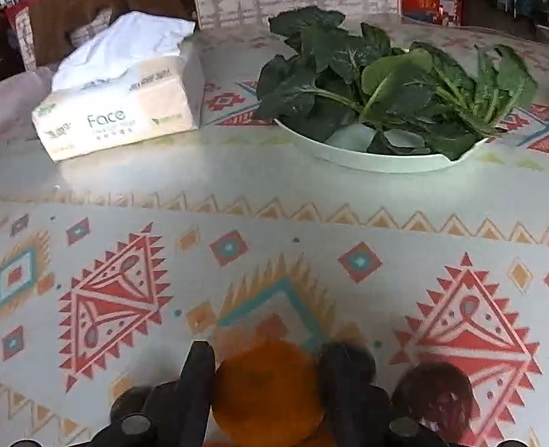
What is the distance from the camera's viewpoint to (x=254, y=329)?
0.172m

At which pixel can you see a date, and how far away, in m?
(435,396), 0.113 m

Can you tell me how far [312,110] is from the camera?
23.8 centimetres

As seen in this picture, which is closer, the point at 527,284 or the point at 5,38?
the point at 527,284

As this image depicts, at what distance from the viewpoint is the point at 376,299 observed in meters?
0.174

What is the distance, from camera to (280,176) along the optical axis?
0.803 ft

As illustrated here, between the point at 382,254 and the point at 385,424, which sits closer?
the point at 385,424

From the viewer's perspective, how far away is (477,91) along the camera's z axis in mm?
209

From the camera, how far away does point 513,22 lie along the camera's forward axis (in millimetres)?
2461

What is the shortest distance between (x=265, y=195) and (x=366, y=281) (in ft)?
0.283

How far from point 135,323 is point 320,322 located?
93 mm

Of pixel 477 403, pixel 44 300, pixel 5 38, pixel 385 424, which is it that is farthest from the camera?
pixel 5 38

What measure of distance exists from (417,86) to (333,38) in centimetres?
8.3

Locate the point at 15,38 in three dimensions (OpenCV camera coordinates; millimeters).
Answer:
(-2380, -1787, 2648)

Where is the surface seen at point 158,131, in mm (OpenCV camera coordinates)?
(-92, -75, 291)

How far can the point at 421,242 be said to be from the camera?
0.193m

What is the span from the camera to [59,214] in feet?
0.840

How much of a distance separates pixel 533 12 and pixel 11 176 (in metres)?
3.829
